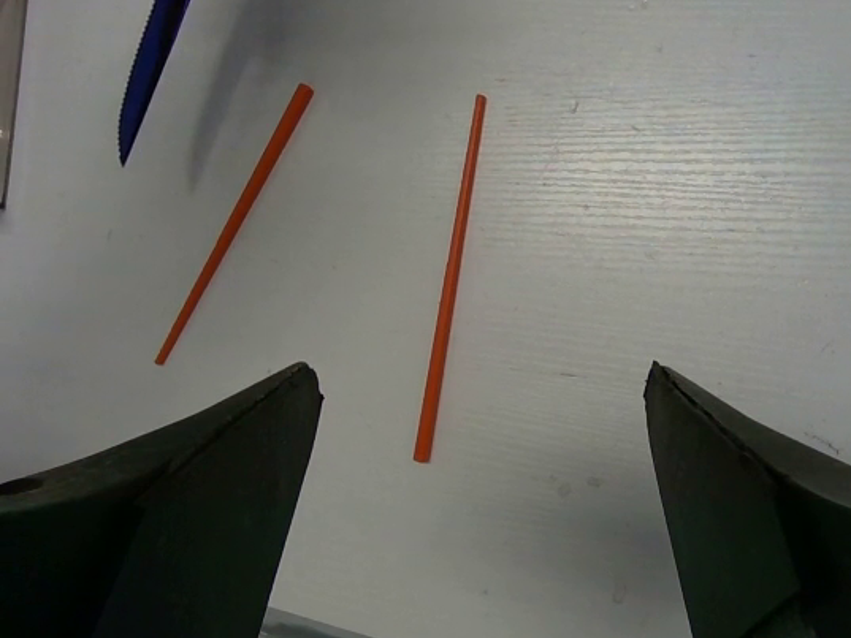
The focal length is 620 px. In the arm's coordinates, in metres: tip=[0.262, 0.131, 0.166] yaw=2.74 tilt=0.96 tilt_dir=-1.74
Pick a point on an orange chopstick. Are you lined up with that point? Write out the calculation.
Orange chopstick: at (301, 98)
Spot straight below the gripper: (593, 356)
Offset right in the picture ~ -0.160 m
Offset up in the picture ~ 0.139 m
Picture right, in the arm's axes = (cos(yaw), sin(yaw)) = (cos(2.74), sin(2.74)) = (-0.920, 0.391)
Picture up, in the arm's axes = (-sin(yaw), cos(yaw)) = (-0.391, -0.920)
Move = offset right * picture right + offset up * picture up = -0.160 * (-0.920, 0.391) + 0.139 * (-0.391, -0.920) = (0.093, -0.190) m
New position = tip + move = (0.262, 0.131) + (0.093, -0.190) = (0.355, -0.059) m
Distance to move = sqrt(0.093**2 + (-0.190)**2) = 0.212 m
Lined up (within 0.02 m)? 0.212 >= 0.02, so no
